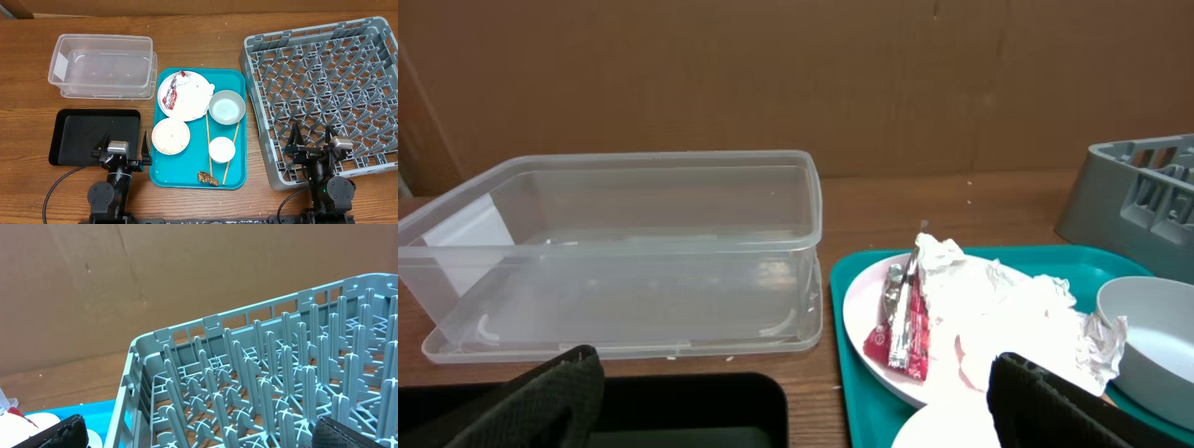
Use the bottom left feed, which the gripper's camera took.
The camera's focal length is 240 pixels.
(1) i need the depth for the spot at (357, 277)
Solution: In this image, the depth of the spot at (357, 277) is roughly 44 centimetres.
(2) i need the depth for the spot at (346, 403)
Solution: In this image, the depth of the spot at (346, 403) is roughly 21 centimetres.
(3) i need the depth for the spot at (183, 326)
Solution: In this image, the depth of the spot at (183, 326) is roughly 43 centimetres.
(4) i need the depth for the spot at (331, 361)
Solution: In this image, the depth of the spot at (331, 361) is roughly 35 centimetres.
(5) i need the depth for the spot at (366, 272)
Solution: In this image, the depth of the spot at (366, 272) is roughly 54 centimetres.
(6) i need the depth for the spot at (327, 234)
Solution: In this image, the depth of the spot at (327, 234) is roughly 51 centimetres.
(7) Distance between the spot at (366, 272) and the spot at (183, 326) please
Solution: The real-world distance between the spot at (366, 272) and the spot at (183, 326) is approximately 45 centimetres.
